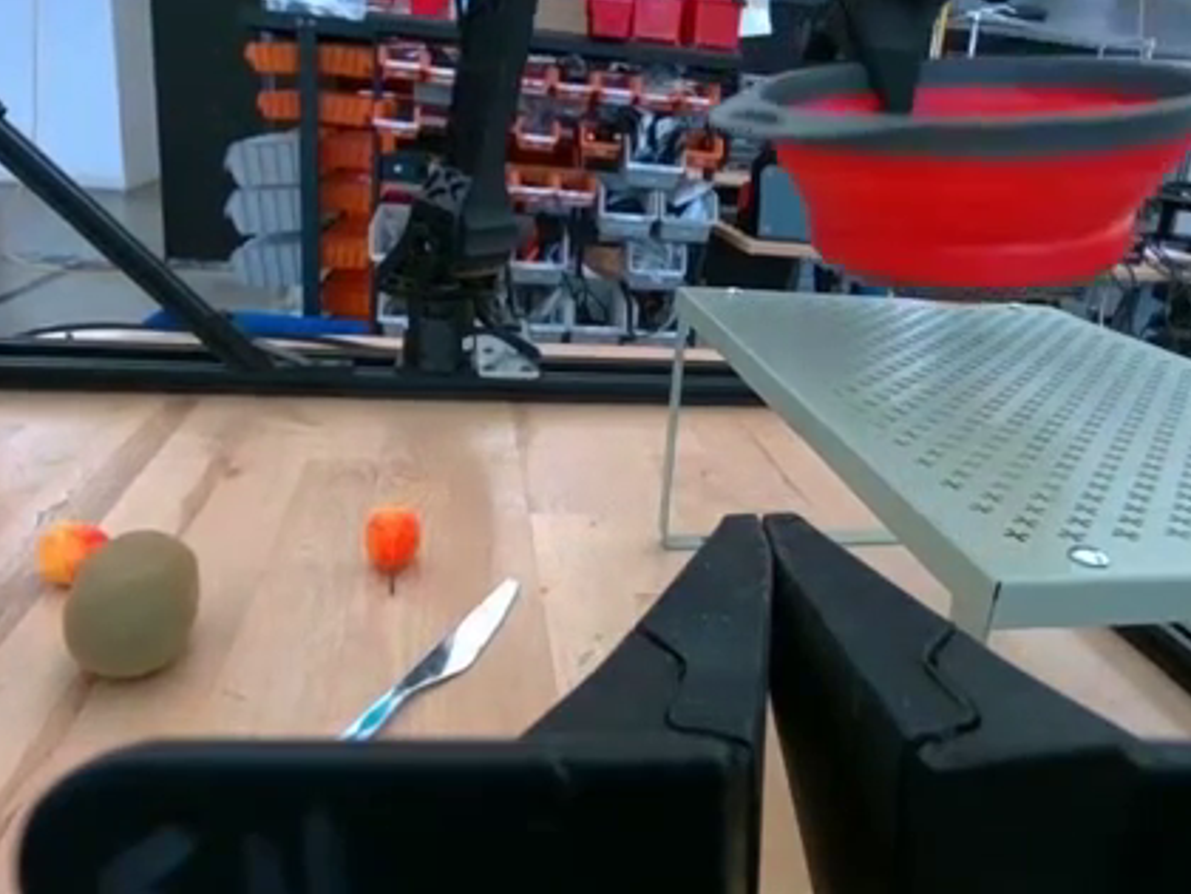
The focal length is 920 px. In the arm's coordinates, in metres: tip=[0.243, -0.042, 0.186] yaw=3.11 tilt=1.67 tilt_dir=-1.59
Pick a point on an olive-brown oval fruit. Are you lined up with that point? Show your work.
Olive-brown oval fruit: pixel (131, 603)
Spot straight below the gripper: below the image
Error right in the image ≈ -0.214 m
Error up in the image ≈ 0.227 m
Image right, in the arm's axes = (cos(yaw), sin(yaw)) = (cos(3.11), sin(3.11)) = (-1.000, 0.032)
Image up, in the arm's axes = (-sin(yaw), cos(yaw)) = (-0.032, -1.000)
Move = error right × image right + error up × image up = -0.214 × (-1.000, 0.032) + 0.227 × (-0.032, -1.000) = (0.207, -0.234) m
Goal = tip + move = (0.243, -0.042) + (0.207, -0.234) = (0.450, -0.276) m
Length of the move = √(0.207² + (-0.234)²) = 0.312 m
Lined up (within 0.02 m)? 0.312 ≥ 0.02, so no
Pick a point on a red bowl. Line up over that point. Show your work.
Red bowl: pixel (982, 191)
Spot straight below the gripper: below the image
Error right in the image ≈ 0.095 m
Error up in the image ≈ 0.227 m
Image right, in the arm's axes = (cos(yaw), sin(yaw)) = (cos(3.11), sin(3.11)) = (-1.000, 0.032)
Image up, in the arm's axes = (-sin(yaw), cos(yaw)) = (-0.032, -1.000)
Move = error right × image right + error up × image up = 0.095 × (-1.000, 0.032) + 0.227 × (-0.032, -1.000) = (-0.102, -0.224) m
Goal = tip + move = (0.243, -0.042) + (-0.102, -0.224) = (0.141, -0.266) m
Length of the move = √((-0.102)² + (-0.224)²) = 0.246 m
Already lined up (within 0.02 m)? 0.246 ≥ 0.02, so no
